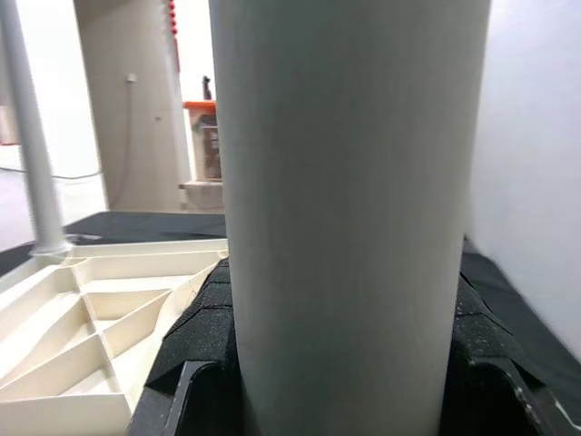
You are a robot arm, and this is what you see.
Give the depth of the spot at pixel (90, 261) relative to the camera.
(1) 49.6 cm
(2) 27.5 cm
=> 1
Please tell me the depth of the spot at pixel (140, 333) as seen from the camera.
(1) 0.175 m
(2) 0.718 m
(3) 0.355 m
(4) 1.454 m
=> 3
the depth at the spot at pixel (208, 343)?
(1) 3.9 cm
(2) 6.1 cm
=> 2
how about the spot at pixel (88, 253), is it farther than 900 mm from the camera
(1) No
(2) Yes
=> 1
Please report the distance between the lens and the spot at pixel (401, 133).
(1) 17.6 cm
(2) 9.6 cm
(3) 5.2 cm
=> 3
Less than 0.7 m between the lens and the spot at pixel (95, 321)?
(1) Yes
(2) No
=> 1
